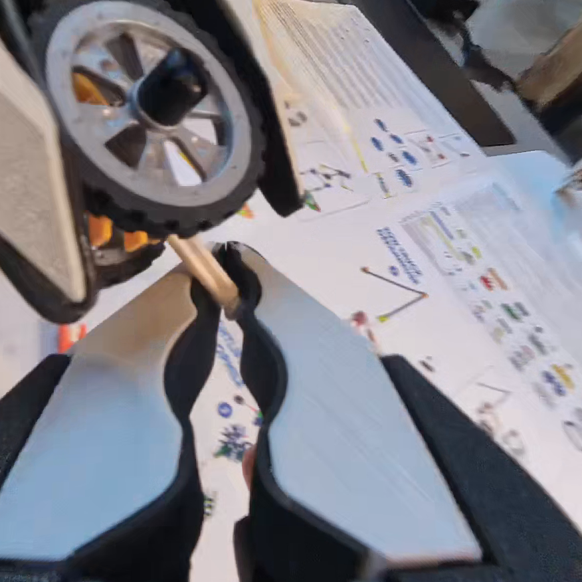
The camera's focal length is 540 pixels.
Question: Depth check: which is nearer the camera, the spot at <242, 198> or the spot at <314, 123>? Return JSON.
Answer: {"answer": "spot at <242, 198>"}

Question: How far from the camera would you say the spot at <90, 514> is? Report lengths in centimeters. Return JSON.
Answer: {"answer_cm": 6.5}

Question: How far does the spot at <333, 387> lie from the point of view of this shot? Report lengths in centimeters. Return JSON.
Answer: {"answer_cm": 8.9}

